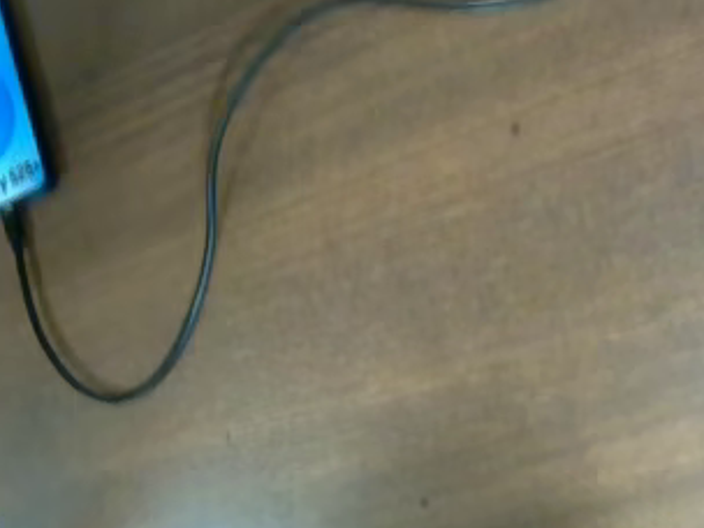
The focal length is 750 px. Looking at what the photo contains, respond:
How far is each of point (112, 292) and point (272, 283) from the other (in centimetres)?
10.2

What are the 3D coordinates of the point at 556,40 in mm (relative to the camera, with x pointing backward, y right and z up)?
(-338, 92, 100)

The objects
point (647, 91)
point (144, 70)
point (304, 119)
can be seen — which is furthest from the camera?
point (144, 70)

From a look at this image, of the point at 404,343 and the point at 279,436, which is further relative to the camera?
the point at 279,436

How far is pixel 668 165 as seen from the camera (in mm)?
322

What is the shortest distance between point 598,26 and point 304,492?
0.266 metres

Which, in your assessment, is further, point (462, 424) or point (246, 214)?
point (246, 214)

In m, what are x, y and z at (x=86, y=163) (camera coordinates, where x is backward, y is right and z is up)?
(-0.433, -0.151, 0.057)

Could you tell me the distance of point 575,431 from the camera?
1.108ft

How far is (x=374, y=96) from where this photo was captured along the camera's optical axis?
370 millimetres

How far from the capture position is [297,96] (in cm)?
38.5

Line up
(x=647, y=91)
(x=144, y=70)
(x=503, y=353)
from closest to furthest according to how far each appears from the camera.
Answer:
(x=647, y=91)
(x=503, y=353)
(x=144, y=70)

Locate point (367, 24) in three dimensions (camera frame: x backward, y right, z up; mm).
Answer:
(-371, 8, 117)

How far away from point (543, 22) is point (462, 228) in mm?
99

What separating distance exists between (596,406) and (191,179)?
0.237 metres

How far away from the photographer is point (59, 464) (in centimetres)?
44.5

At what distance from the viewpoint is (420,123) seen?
0.362 m

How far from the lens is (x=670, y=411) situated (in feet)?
1.060

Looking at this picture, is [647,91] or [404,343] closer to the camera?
[647,91]

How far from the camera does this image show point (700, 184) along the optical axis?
31.8 centimetres

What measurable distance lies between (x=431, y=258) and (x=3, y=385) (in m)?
0.281

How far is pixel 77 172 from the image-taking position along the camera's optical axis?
436 millimetres

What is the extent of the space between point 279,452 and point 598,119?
22.8 centimetres
